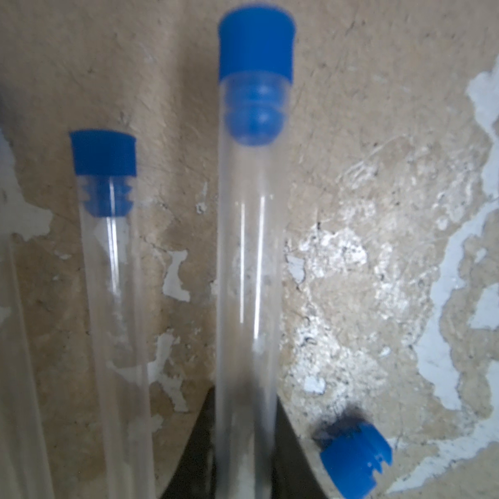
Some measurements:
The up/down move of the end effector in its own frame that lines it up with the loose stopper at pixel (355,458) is one centimetre down.
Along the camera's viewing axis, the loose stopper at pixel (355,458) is nine centimetres out.
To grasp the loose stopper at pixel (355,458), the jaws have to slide right.
